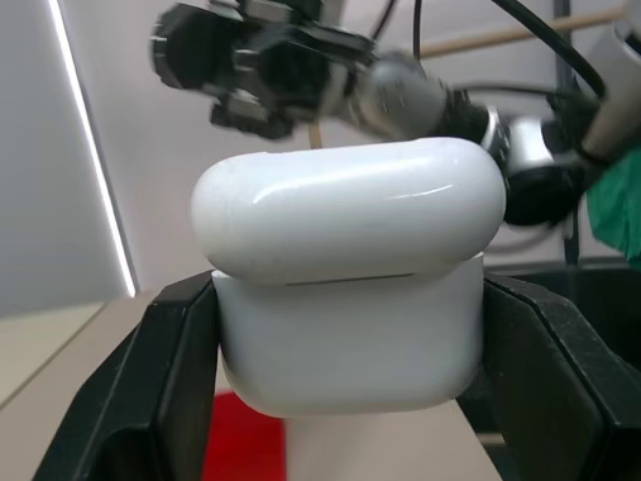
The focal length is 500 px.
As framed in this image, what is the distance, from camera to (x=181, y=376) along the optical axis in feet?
0.222

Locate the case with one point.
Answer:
(341, 274)

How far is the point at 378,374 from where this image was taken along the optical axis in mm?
91

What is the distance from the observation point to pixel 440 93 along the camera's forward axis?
327 millimetres

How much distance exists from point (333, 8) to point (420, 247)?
204 mm

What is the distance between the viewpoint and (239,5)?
231 millimetres

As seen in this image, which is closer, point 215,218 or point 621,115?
point 215,218

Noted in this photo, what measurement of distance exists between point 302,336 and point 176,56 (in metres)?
0.175

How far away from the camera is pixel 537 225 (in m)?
0.341

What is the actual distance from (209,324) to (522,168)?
288mm

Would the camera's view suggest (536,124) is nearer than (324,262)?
No

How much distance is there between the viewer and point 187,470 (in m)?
0.068

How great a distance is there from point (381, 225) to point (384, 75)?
0.785ft

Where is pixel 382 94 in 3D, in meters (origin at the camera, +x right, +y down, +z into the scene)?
(0.037, -0.087, 0.302)

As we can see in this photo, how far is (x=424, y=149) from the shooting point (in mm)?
82

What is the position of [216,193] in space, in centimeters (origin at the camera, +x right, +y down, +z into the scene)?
(-1.7, -0.8, 7.9)

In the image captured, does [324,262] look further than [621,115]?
No

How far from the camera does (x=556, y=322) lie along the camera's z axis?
0.240 feet
